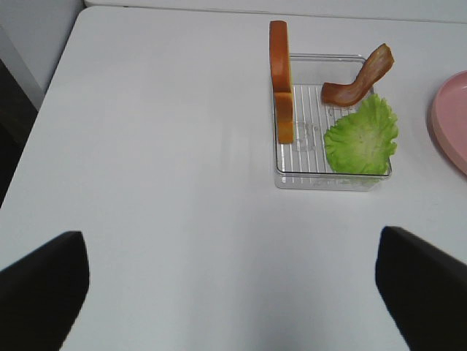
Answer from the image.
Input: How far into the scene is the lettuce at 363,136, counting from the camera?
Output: Roughly 0.473 metres.
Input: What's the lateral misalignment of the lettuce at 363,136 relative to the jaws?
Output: Right by 0.176 metres.
